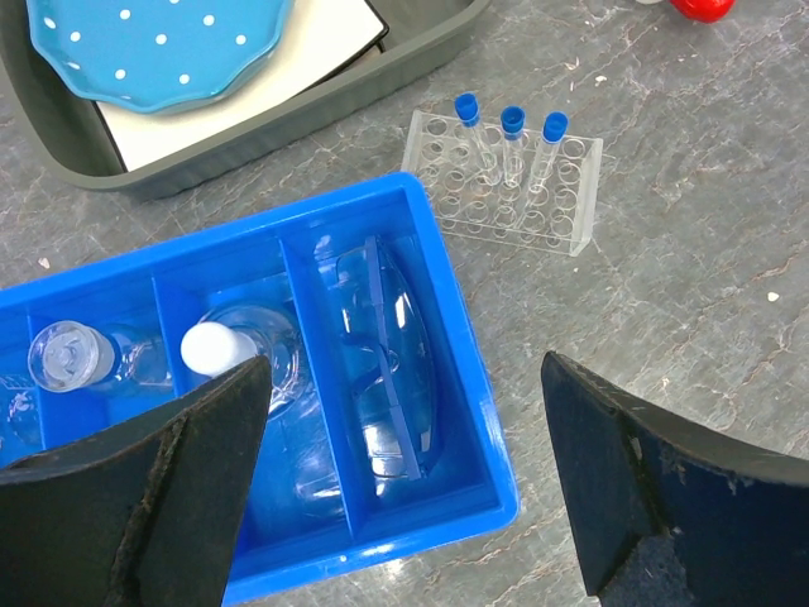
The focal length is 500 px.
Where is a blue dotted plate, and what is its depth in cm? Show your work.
Location: (142, 56)
Opposite edges: (43, 56), (266, 56)
Size in the image = 266 − 43 = 223 px
True size ≈ 15.7 cm
Depth = focal length × true size ÷ size in the image = 500 × 15.7 ÷ 223 = 35.2 cm
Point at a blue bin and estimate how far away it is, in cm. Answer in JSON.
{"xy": [276, 256], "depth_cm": 32.2}
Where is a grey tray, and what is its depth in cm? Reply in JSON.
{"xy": [63, 125], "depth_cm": 36.1}
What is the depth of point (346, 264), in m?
0.35
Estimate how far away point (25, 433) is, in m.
0.35
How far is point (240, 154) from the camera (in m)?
0.36
